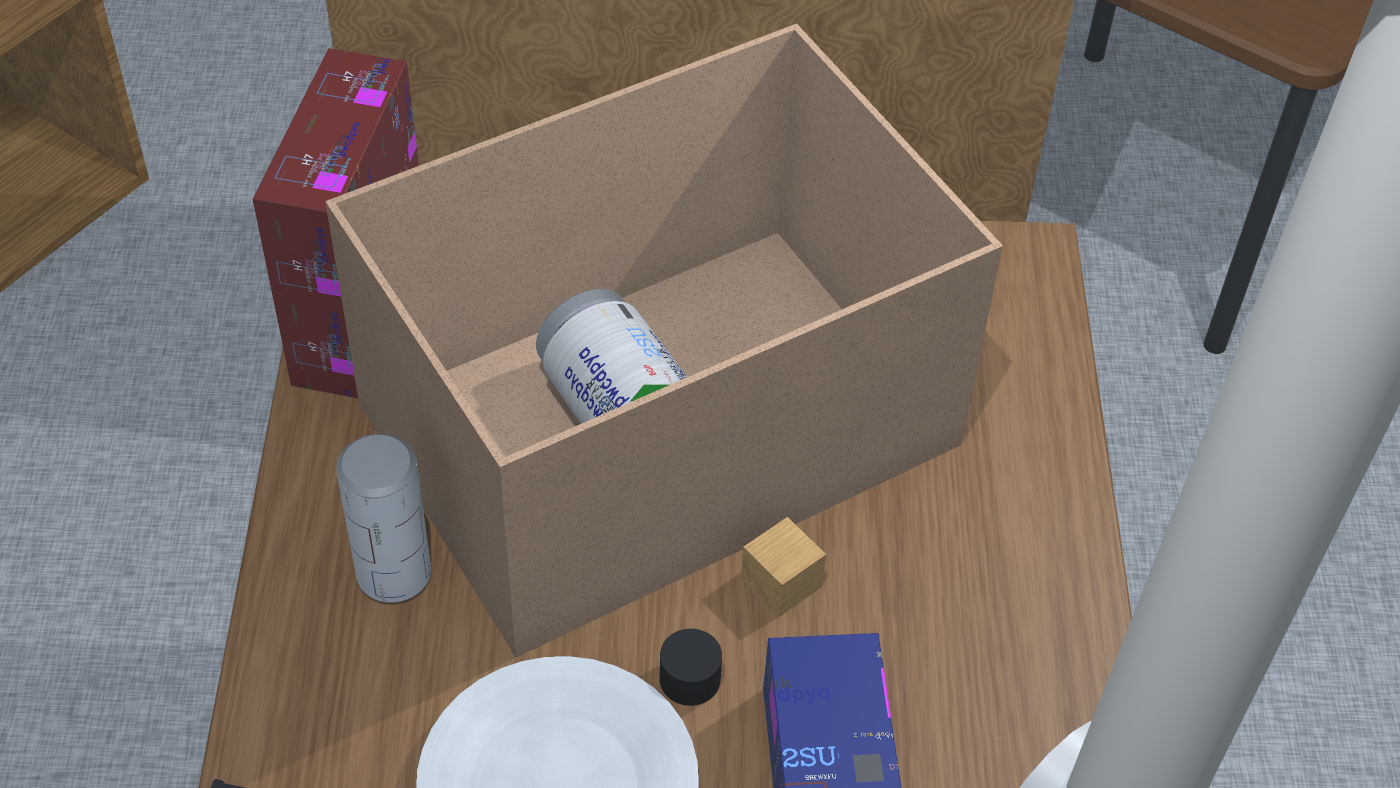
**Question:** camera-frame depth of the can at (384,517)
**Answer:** About 1.33 m

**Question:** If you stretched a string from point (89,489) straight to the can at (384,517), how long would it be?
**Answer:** About 1.06 m

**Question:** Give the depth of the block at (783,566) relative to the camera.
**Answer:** About 1.40 m

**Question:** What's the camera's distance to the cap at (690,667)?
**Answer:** About 1.35 m

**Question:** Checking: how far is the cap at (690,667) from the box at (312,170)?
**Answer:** About 0.43 m

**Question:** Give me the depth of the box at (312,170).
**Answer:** About 1.40 m

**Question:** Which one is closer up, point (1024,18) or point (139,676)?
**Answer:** Point (1024,18)

